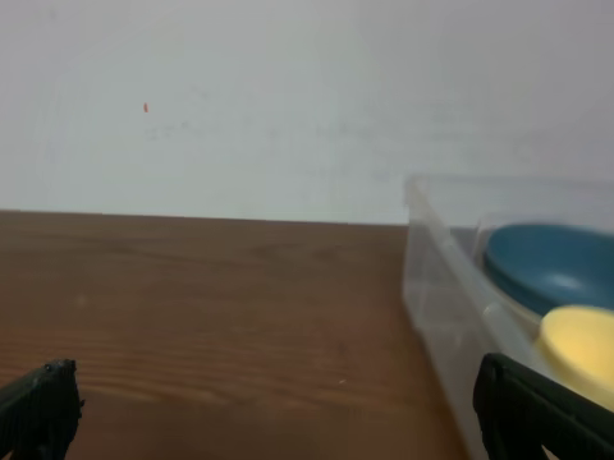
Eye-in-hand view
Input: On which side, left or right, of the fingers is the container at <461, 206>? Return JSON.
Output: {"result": "right"}
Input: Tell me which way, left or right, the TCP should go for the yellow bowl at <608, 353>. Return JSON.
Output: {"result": "right"}
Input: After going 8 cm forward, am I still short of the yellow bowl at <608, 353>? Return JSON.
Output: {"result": true}
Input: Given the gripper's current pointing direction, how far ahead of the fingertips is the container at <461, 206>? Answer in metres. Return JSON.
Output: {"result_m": 0.332}
